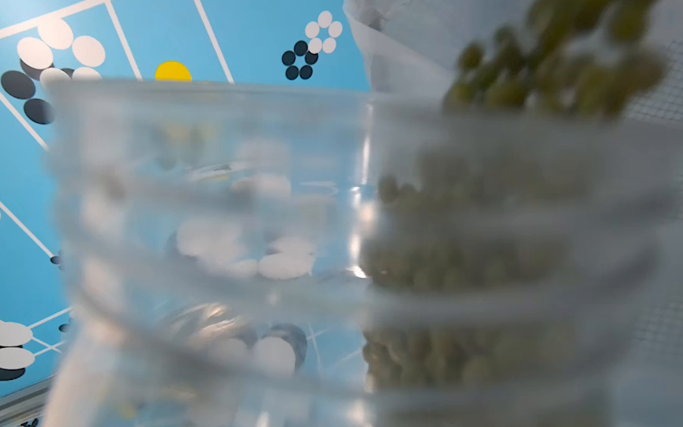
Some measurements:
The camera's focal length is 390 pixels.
[request] How far away does pixel (81,80) sit from the point where this was shot, in inches? Leave out the unit.
[reply] 13
[request] Check the photo: how much farther is pixel (28,230) than pixel (51,170), in inches? Leave out the unit.
[reply] 3
[request] Is pixel (48,238) less than 40 inches from the camera?
[reply] yes
[request] closer one? pixel (305,61) / pixel (51,42)
[reply] pixel (51,42)
